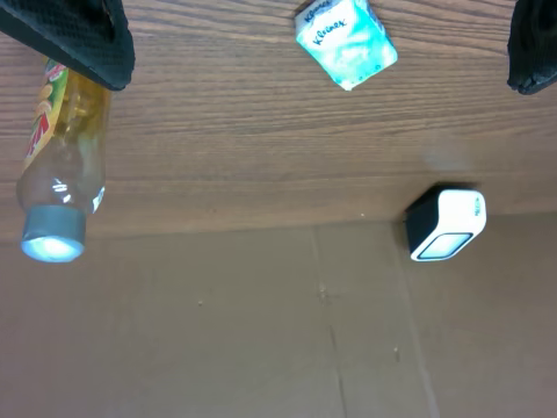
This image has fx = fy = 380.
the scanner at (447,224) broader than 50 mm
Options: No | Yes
Yes
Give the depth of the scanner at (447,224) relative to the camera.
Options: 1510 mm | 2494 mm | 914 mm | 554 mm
554 mm
